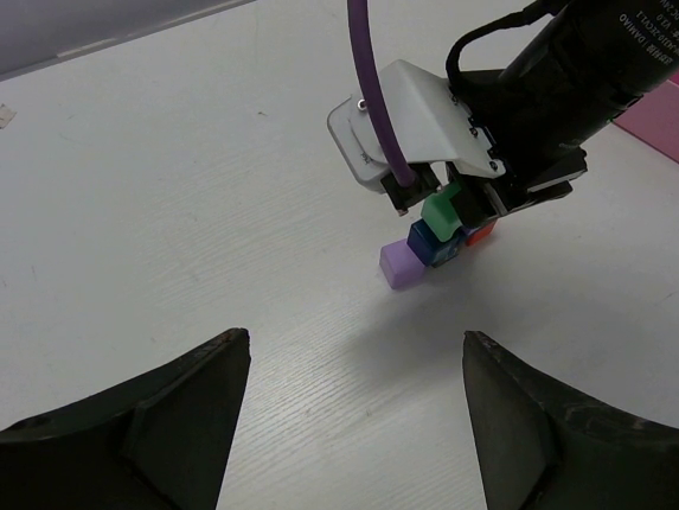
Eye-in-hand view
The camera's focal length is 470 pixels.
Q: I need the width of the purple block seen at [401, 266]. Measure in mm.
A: 33
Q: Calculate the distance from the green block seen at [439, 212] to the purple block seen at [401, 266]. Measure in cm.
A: 6
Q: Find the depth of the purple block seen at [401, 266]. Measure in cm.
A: 40
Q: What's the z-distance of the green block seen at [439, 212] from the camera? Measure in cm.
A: 35
